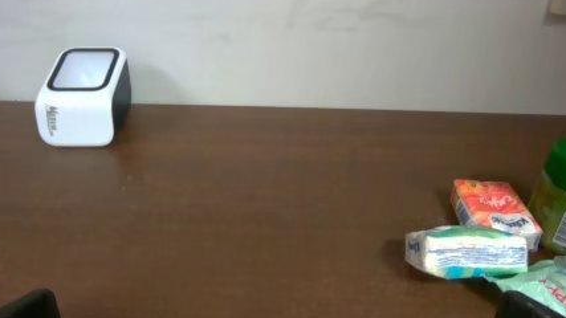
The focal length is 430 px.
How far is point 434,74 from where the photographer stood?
23.65 inches

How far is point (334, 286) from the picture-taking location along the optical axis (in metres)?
0.328

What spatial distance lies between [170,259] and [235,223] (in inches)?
2.70

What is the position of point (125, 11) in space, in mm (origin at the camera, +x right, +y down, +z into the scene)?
(-212, -198, 568)

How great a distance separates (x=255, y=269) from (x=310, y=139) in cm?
23.4

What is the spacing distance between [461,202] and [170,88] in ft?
1.385

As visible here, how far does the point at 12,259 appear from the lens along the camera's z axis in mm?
345

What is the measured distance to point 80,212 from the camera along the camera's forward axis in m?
0.402

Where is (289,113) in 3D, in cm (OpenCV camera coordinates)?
(0.9, -6.5, 60.9)

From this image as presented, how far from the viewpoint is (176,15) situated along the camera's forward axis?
56.9cm

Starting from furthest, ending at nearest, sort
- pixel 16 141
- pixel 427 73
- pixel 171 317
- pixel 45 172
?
pixel 427 73 → pixel 16 141 → pixel 45 172 → pixel 171 317

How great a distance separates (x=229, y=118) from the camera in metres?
0.592

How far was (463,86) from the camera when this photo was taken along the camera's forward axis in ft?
1.992

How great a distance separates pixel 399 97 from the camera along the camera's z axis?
0.618 meters

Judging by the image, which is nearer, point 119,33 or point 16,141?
point 16,141

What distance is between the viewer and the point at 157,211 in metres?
0.407

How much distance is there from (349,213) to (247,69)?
28.6 centimetres

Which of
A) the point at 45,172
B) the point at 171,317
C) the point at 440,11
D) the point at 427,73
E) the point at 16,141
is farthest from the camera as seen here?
the point at 427,73

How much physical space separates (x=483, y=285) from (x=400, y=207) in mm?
107

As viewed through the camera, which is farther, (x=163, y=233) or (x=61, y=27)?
(x=61, y=27)

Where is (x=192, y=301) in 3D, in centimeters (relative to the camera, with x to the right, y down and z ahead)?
(-6.6, 10.4, 31.3)

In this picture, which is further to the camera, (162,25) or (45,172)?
(162,25)

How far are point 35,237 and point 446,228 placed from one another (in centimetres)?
34.1
